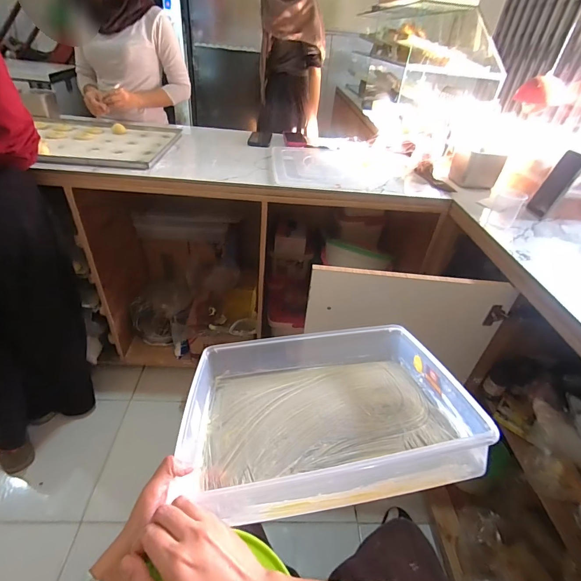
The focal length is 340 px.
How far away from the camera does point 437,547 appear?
94.5 cm

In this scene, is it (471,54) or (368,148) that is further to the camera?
(471,54)

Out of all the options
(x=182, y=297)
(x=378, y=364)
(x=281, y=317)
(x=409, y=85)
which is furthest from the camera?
(x=409, y=85)

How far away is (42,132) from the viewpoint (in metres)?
1.073

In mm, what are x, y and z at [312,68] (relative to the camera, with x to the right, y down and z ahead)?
(104, -1068, 1626)

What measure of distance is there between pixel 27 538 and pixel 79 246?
2.722 feet

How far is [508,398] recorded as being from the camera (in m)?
0.844

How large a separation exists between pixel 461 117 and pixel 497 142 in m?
0.223

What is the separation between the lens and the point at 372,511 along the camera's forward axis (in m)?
0.995

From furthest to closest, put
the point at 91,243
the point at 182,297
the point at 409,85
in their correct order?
1. the point at 409,85
2. the point at 182,297
3. the point at 91,243

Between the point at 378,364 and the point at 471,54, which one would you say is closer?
the point at 378,364

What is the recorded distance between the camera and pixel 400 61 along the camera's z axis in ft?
6.412

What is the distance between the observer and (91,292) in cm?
110.8

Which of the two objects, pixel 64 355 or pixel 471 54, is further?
pixel 471 54

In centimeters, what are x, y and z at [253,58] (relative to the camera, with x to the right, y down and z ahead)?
(-24.6, -152.4, 221.9)

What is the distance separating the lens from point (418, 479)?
36.6 centimetres

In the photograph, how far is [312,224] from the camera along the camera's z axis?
65.45 inches

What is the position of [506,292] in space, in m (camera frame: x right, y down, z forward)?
(0.453, 0.005, 0.710)

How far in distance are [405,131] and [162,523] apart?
1.481 m

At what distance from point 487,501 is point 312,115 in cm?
170.4

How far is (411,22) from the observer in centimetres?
175.9

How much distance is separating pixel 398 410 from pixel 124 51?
1491 millimetres

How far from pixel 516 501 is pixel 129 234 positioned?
147.5 centimetres
